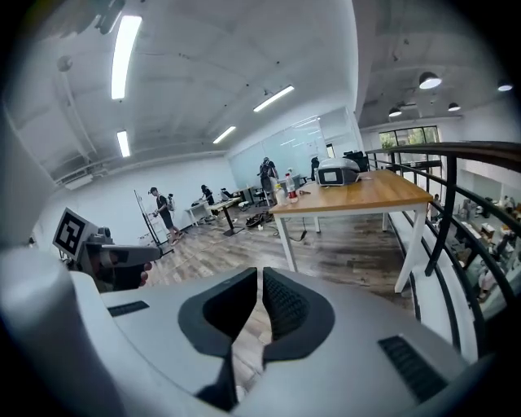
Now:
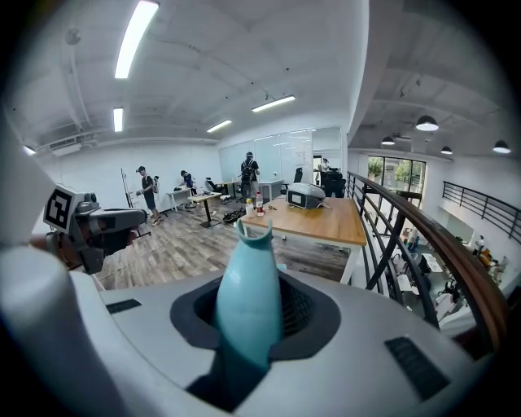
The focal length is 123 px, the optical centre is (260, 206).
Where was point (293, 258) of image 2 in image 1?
[336, 250]
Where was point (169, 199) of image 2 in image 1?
[188, 215]
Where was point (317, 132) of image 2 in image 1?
[323, 119]
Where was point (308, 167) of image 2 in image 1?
[322, 156]
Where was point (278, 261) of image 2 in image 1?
[318, 256]
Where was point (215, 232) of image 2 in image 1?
[240, 239]
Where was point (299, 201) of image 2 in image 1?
[334, 178]
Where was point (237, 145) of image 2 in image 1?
[245, 150]
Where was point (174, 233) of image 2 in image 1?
[198, 246]
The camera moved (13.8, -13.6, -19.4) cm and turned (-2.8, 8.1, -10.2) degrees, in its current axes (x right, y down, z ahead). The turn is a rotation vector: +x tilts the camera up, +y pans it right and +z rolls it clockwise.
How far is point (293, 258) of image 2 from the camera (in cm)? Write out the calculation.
Match in image 1: (336, 250)
Lens distortion: too large to triangulate
Depth ≈ 159.3 cm
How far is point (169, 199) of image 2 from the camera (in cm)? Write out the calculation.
Match in image 1: (188, 215)
Lens distortion: too large to triangulate
Depth ≈ 431.9 cm
